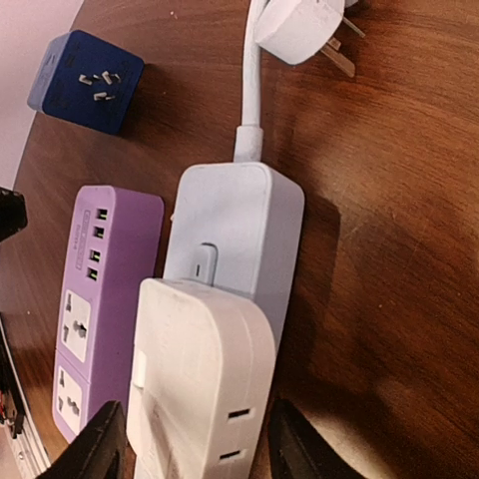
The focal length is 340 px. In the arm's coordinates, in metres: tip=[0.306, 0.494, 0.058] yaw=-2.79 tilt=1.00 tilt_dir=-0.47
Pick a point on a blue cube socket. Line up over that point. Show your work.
Blue cube socket: pixel (88, 79)
Spot straight below the gripper: (197, 418)
Offset right in the image: about -0.093 m
Offset up in the image: about 0.181 m
Image right, in the arm's axes = (cos(yaw), sin(yaw)) = (cos(-2.79), sin(-2.79)) = (-0.939, -0.344)
Image up, in the arm's axes = (-sin(yaw), cos(yaw)) = (0.344, -0.939)
Move = offset right * image right + offset up * image up = -0.093 * (-0.939, -0.344) + 0.181 * (0.344, -0.939) = (0.150, -0.138) m
Target = tip + move = (0.306, 0.494) + (0.150, -0.138) = (0.456, 0.356) m
Distance to move = sqrt(0.150^2 + (-0.138)^2) = 0.204 m
Lined up already (within 0.02 m)? 0.204 >= 0.02, so no
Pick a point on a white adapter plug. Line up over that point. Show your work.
White adapter plug: pixel (205, 346)
Spot straight below the gripper: (197, 418)
Offset right in the image: about 0.018 m
Offset up in the image: about 0.024 m
Image right, in the arm's axes = (cos(yaw), sin(yaw)) = (cos(-2.79), sin(-2.79)) = (-0.939, -0.344)
Image up, in the arm's axes = (-sin(yaw), cos(yaw)) = (0.344, -0.939)
Move = offset right * image right + offset up * image up = 0.018 * (-0.939, -0.344) + 0.024 * (0.344, -0.939) = (-0.009, -0.029) m
Target = tip + move = (0.306, 0.494) + (-0.009, -0.029) = (0.297, 0.465) m
Distance to move = sqrt((-0.009)^2 + (-0.029)^2) = 0.030 m
Lined up already (within 0.02 m)? 0.030 >= 0.02, so no
